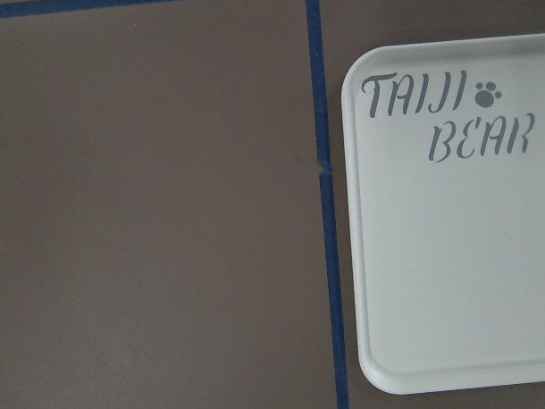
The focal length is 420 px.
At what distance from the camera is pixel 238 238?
1.072ft

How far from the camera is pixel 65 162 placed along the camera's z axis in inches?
12.62

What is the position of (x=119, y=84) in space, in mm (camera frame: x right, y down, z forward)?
(-115, -90, 313)

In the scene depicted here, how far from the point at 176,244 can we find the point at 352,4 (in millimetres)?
224

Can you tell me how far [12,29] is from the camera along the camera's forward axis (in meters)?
0.308

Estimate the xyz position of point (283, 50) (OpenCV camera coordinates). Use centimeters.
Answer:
(0.8, -11.4, 30.9)

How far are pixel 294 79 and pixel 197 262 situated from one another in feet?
0.525

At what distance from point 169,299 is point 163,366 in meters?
0.057

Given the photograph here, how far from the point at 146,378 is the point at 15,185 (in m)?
0.185

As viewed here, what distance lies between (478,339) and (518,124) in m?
0.172

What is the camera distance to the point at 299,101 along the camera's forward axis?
0.313 metres

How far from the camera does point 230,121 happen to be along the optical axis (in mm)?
315

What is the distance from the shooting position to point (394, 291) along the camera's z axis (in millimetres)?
328

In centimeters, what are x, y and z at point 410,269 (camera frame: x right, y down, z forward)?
(10.9, 5.1, 32.6)

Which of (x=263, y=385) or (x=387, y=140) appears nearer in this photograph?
(x=387, y=140)

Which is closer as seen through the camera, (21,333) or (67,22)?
(67,22)

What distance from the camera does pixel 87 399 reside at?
344 millimetres

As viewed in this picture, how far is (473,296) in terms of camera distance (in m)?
0.328

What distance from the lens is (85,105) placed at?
0.315 metres

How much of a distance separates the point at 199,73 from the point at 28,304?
0.751ft
